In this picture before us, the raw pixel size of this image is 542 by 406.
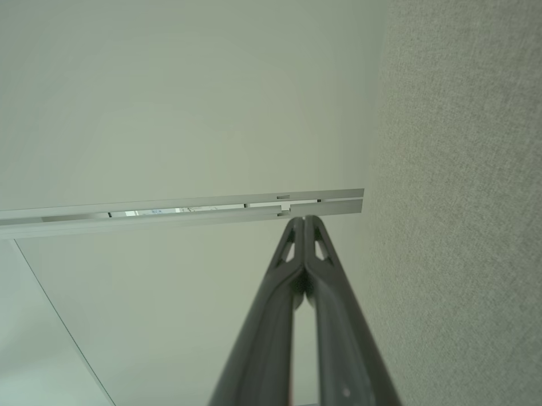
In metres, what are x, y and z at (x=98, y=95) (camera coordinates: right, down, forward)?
(-0.379, -0.237, 0.647)

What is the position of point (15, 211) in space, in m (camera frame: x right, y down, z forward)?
(-0.674, 0.023, 0.780)

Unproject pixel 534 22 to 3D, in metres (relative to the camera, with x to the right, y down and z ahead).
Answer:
(0.136, -0.094, 0.129)

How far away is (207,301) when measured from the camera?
93.0cm

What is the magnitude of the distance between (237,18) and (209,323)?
89.5 centimetres

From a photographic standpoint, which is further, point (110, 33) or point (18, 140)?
point (18, 140)

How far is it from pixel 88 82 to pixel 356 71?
580 mm

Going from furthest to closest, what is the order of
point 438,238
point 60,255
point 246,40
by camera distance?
1. point 60,255
2. point 246,40
3. point 438,238

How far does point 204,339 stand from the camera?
1023 millimetres

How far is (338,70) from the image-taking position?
1.979 ft

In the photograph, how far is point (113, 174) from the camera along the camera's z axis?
74.6 cm

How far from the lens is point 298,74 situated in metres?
0.610

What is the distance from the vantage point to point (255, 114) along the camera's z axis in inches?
25.93

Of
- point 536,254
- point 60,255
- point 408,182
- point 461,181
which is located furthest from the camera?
point 60,255

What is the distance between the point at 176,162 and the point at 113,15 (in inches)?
12.66

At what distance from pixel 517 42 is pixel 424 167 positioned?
0.118 metres

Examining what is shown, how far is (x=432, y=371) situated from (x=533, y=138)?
0.208 metres

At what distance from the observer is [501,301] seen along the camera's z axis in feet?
0.519

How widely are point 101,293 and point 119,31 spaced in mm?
734

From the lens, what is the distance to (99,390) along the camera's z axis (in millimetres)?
1091

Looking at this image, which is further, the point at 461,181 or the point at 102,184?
the point at 102,184

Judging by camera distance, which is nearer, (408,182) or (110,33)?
(408,182)

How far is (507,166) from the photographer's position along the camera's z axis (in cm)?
15.2
